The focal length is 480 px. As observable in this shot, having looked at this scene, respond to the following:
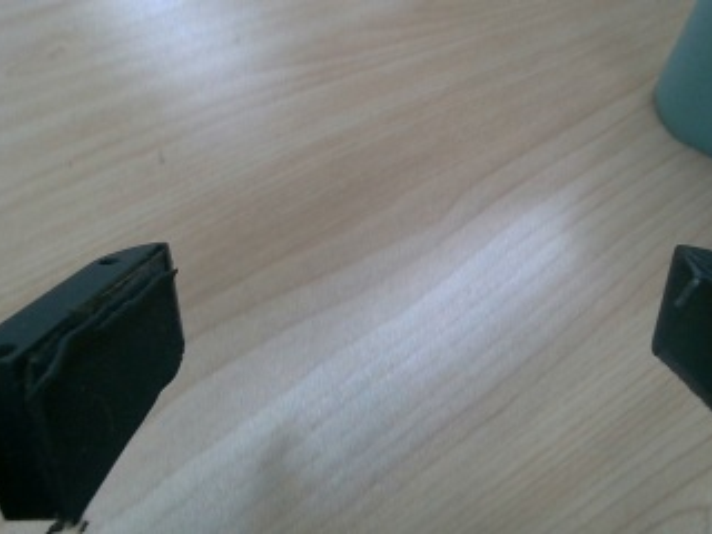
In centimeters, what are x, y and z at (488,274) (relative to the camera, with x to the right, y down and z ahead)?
(4.8, 0.3, 17.1)

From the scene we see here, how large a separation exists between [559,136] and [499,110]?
2.9cm

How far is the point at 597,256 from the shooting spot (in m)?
0.174

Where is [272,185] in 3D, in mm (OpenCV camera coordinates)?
(-32, -32, 194)

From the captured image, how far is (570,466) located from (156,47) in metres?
0.247

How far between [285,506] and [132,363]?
3.32 inches

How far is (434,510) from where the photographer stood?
13.6 cm

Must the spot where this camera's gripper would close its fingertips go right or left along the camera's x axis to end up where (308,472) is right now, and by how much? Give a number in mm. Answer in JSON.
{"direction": "left", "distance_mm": 31}

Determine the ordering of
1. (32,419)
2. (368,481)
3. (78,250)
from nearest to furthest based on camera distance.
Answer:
1. (32,419)
2. (368,481)
3. (78,250)

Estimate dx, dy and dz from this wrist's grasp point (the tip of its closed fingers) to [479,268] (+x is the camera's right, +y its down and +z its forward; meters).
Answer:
(0.028, -0.002, 0.062)

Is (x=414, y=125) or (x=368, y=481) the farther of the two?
(x=414, y=125)

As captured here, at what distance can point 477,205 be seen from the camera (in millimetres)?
186

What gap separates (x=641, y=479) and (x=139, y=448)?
5.90 inches

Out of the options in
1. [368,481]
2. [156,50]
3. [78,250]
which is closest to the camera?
[368,481]

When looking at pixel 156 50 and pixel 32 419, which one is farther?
pixel 156 50

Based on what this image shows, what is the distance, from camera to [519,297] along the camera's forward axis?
16.7 centimetres

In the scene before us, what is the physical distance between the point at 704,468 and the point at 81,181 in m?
0.240

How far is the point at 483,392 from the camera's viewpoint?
152 mm

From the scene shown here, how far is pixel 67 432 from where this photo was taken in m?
0.063

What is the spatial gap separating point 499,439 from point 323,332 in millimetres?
65

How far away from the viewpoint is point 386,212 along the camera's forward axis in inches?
7.32

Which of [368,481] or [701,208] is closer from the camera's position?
[368,481]

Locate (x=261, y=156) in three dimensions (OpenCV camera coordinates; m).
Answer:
(-0.038, -0.045, 0.201)

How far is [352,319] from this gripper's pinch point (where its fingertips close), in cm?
6.0

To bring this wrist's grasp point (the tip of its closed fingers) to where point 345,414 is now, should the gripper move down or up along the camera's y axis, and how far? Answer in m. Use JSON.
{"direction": "down", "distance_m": 0.044}

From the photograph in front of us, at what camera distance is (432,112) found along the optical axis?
212 millimetres

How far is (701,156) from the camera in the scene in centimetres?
19.6
